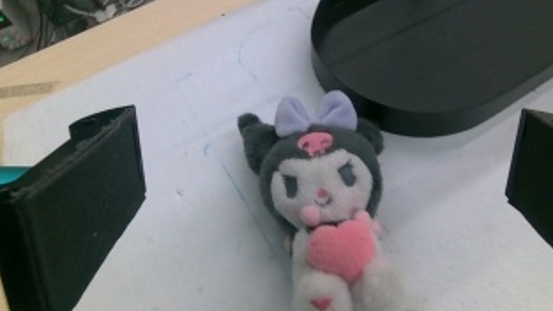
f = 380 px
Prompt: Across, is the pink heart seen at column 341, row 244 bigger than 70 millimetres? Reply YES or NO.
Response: NO

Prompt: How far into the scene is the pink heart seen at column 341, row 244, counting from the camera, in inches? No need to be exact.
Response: The pink heart seen at column 341, row 244 sits about 6 inches away.

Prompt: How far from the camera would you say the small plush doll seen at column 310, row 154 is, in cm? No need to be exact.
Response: It's roughly 19 centimetres from the lens.

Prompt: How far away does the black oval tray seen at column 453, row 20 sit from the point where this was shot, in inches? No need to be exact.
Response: Approximately 12 inches.

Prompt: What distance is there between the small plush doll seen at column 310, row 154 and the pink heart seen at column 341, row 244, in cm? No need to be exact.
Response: About 5 centimetres.

